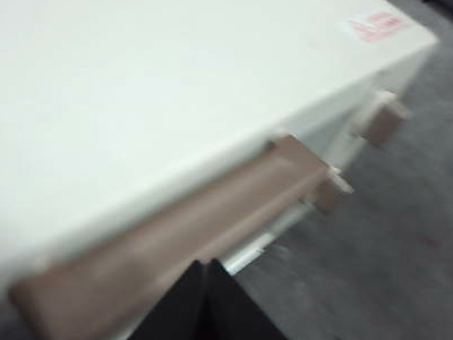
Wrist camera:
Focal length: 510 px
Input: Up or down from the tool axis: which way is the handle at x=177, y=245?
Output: down
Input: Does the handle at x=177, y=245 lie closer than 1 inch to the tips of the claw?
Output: no
